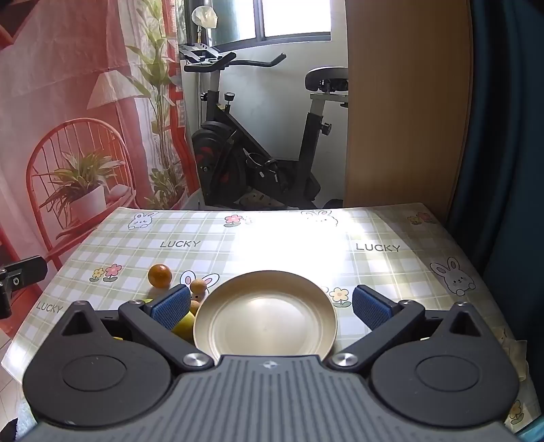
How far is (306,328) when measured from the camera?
329 millimetres

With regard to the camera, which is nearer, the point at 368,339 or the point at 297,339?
the point at 368,339

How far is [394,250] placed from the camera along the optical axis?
451mm

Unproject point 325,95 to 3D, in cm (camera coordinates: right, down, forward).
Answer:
(22.1, -50.3, 88.8)

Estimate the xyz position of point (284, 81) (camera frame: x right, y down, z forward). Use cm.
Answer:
(8.6, -77.9, 123.0)

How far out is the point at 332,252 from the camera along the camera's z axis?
0.466 m

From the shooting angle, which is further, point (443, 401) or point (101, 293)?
point (101, 293)

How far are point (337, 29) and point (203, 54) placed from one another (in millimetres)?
686

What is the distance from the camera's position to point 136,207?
2.939ft

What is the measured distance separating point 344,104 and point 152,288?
0.888m

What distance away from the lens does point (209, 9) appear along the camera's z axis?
3.960ft

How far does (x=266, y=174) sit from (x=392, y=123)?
566 millimetres

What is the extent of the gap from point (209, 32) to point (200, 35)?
0.076 m

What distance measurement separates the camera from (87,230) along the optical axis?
693 millimetres

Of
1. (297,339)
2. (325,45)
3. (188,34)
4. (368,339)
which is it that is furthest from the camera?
(188,34)

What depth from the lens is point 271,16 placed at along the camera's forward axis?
117.0 cm

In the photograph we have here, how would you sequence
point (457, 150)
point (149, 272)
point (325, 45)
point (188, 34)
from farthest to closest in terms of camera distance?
1. point (188, 34)
2. point (325, 45)
3. point (457, 150)
4. point (149, 272)

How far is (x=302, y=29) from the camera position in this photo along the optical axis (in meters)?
1.139

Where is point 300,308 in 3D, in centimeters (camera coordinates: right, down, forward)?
(4.6, 12.4, 36.0)

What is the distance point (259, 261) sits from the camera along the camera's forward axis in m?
0.462

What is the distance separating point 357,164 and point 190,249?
480 mm

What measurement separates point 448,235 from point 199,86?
1.625m

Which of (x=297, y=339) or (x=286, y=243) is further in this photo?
(x=286, y=243)
